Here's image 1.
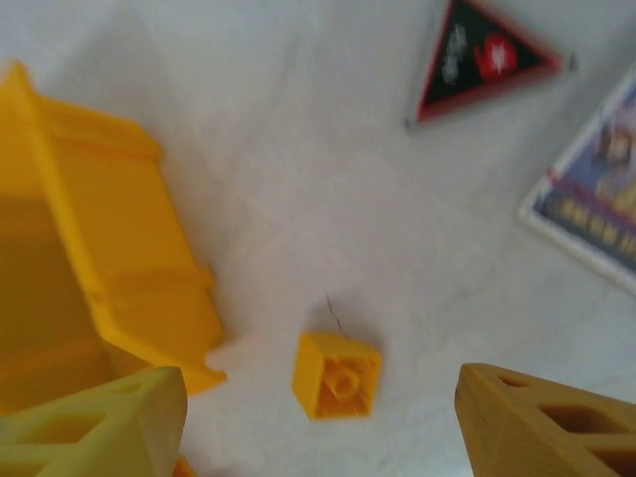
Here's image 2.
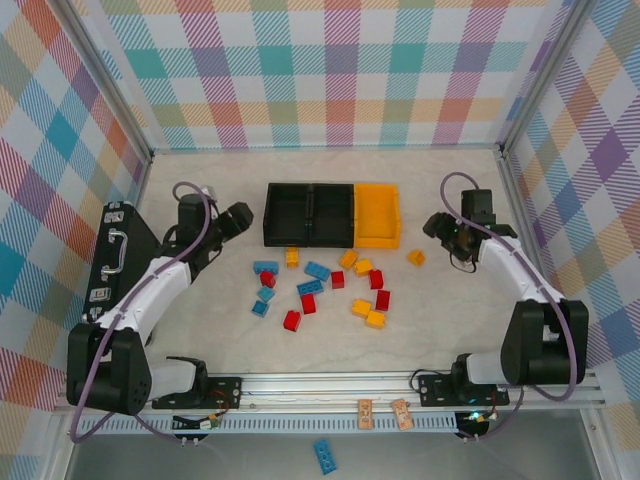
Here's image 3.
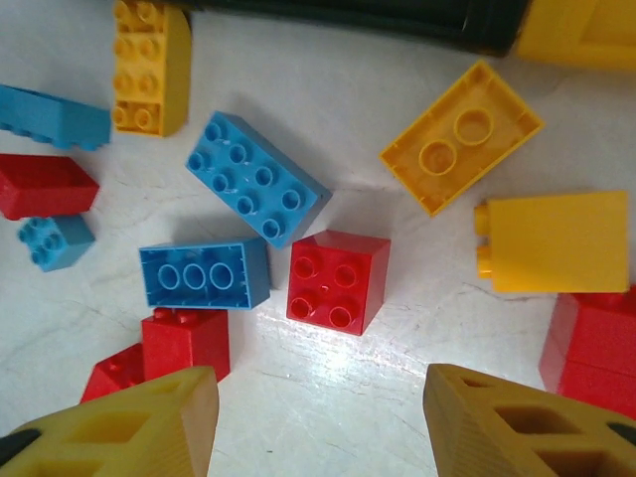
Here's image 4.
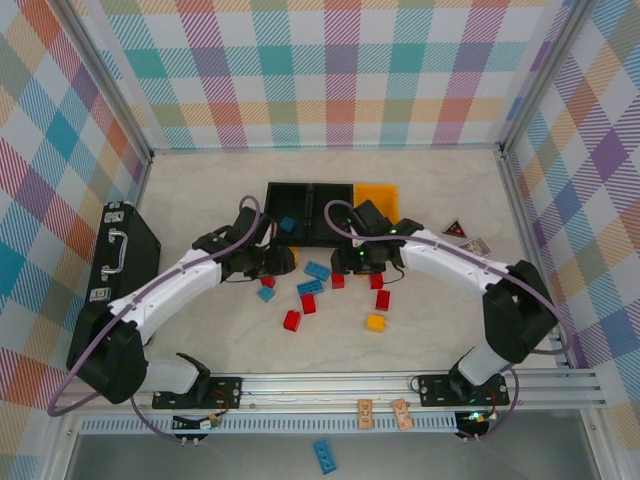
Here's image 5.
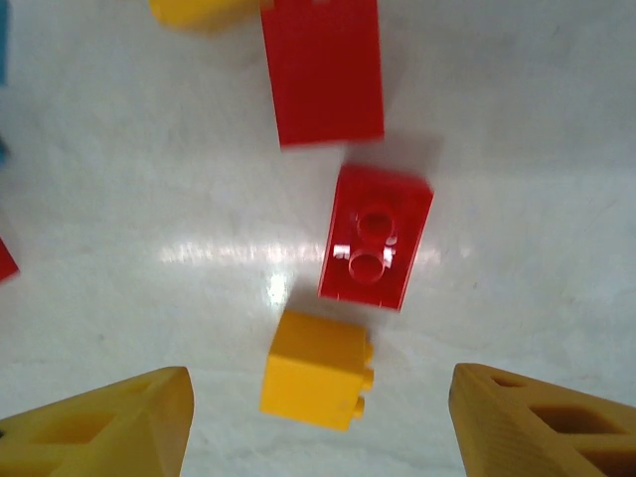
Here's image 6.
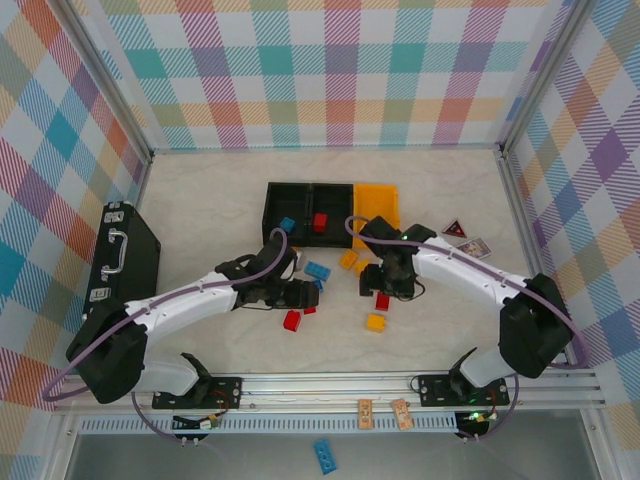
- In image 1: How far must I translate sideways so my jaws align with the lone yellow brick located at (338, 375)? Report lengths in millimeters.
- 10 mm right, approximately.
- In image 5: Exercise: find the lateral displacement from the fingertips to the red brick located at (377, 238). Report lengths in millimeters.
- 21 mm right or so.
